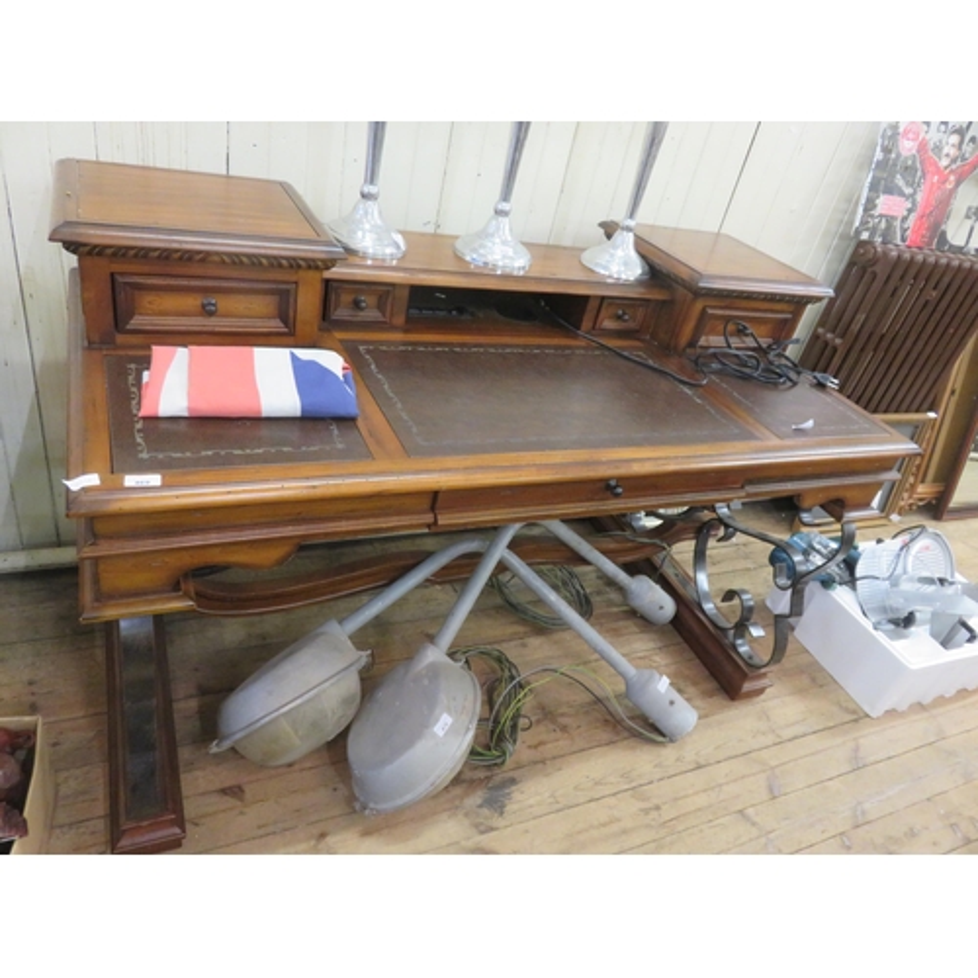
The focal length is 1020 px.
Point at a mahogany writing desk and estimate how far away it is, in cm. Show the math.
Position in the image: (415, 431)
Edges: (69, 448), (908, 443)
Apparent size = sqrt((908 - 69)^2 + (448 - 443)^2) = 839 px
Actual size ≈ 147.0 cm
Distance from the camera = focal length * actual size / apparent size = 1020 * 147.0 / 839 = 178.7 cm
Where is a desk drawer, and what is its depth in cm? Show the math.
Position in the image: (576, 497)
Edges: (435, 509), (740, 486)
Apparent size = sqrt((740 - 435)^2 + (509 - 486)^2) = 306 px
Actual size ≈ 53.9 cm
Distance from the camera = focal length * actual size / apparent size = 1020 * 53.9 / 306 = 179.7 cm
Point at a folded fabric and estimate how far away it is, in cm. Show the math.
Position in the image: (247, 384)
Edges: (143, 382), (355, 386)
Apparent size = sqrt((355 - 143)^2 + (386 - 382)^2) = 212 px
Actual size ≈ 34.1 cm
Distance from the camera = focal length * actual size / apparent size = 1020 * 34.1 / 212 = 164.1 cm
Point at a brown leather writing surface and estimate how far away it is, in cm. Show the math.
Position in the image: (531, 400)
Edges: (358, 376), (754, 435)
Apparent size = sqrt((754 - 358)^2 + (435 - 376)^2) = 400 px
Actual size ≈ 74.0 cm
Distance from the camera = focal length * actual size / apparent size = 1020 * 74.0 / 400 = 188.7 cm
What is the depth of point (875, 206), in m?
2.75
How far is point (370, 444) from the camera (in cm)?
164.5
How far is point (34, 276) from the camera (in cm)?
203.1
